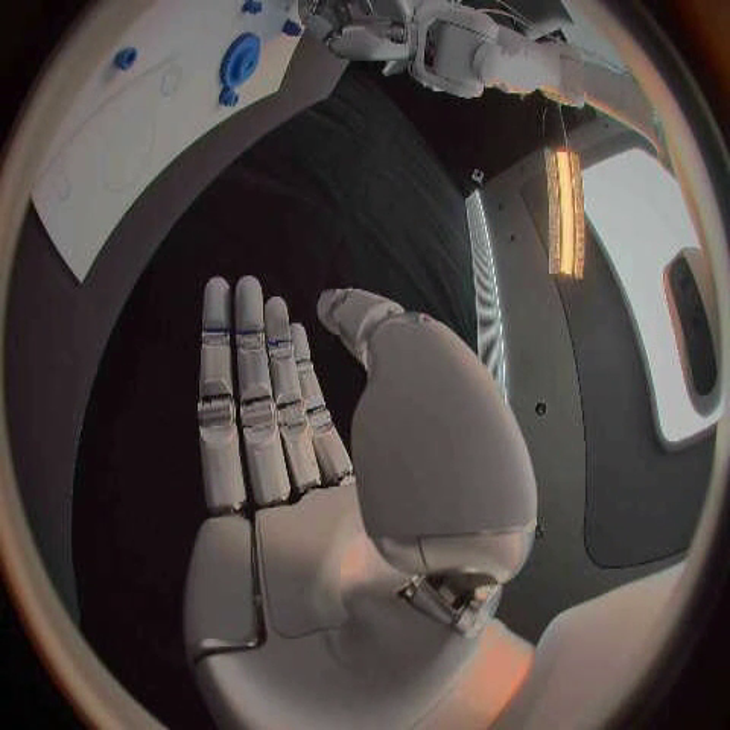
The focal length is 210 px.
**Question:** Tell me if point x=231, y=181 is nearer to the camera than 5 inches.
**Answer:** no

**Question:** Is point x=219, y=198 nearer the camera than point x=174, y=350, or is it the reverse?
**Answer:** point x=174, y=350

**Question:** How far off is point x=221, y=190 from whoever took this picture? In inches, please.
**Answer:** ~10.3 inches

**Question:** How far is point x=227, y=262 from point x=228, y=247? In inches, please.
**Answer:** ~0.9 inches

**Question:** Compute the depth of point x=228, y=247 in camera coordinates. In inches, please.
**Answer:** ~10.5 inches

